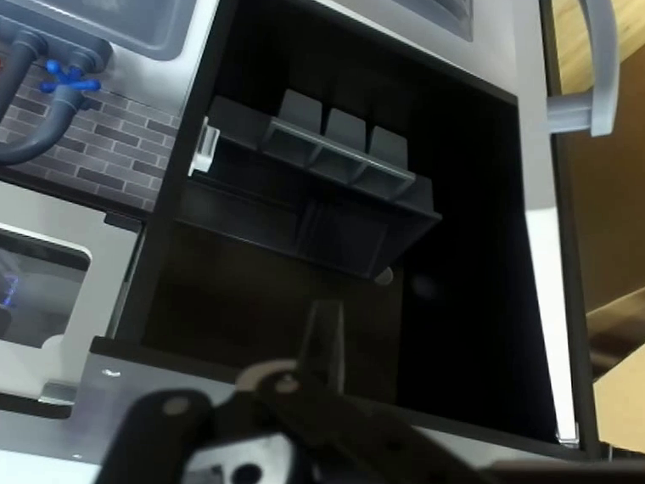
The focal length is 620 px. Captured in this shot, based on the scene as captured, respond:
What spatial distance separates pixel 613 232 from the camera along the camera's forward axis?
0.693m

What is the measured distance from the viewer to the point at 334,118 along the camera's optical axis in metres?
0.543

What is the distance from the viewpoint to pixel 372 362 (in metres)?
0.643

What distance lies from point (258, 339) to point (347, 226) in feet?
0.467

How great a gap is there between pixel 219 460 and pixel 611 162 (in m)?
0.743

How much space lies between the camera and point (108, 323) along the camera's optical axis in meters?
0.474

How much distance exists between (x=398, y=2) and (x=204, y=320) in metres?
0.341

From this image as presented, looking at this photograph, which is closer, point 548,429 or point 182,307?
point 548,429

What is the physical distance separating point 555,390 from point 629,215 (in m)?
0.369

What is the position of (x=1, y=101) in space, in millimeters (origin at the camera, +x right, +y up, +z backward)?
(-279, 123, -586)

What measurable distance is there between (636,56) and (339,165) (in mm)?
476

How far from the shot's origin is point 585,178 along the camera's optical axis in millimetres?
774

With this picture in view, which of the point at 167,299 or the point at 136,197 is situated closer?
the point at 167,299

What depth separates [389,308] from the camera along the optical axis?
677mm

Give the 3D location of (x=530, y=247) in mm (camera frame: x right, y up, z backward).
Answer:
(163, -4, -473)

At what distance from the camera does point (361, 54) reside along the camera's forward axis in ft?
1.626

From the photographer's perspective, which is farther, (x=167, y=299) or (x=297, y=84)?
(x=167, y=299)

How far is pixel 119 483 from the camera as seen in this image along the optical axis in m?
0.093

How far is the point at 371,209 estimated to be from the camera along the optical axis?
1.929 feet

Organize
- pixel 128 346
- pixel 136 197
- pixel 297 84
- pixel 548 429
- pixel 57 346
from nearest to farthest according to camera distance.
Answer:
pixel 128 346 < pixel 548 429 < pixel 57 346 < pixel 297 84 < pixel 136 197

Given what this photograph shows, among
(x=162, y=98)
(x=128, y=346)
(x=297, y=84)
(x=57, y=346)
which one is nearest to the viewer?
(x=128, y=346)

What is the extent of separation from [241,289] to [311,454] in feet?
1.809

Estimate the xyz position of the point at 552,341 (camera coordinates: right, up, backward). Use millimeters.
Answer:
(153, -67, -401)
